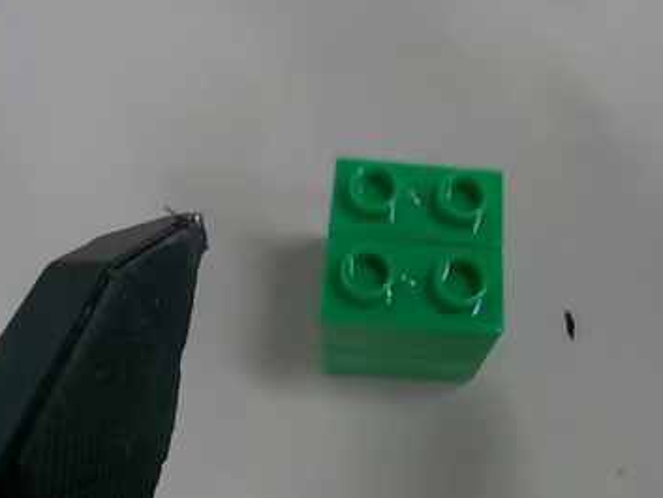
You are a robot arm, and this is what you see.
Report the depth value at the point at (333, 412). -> 155 millimetres
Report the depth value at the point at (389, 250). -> 133 millimetres
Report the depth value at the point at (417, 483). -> 150 millimetres
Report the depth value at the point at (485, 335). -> 129 millimetres
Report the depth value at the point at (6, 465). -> 59 millimetres
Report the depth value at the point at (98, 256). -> 81 millimetres
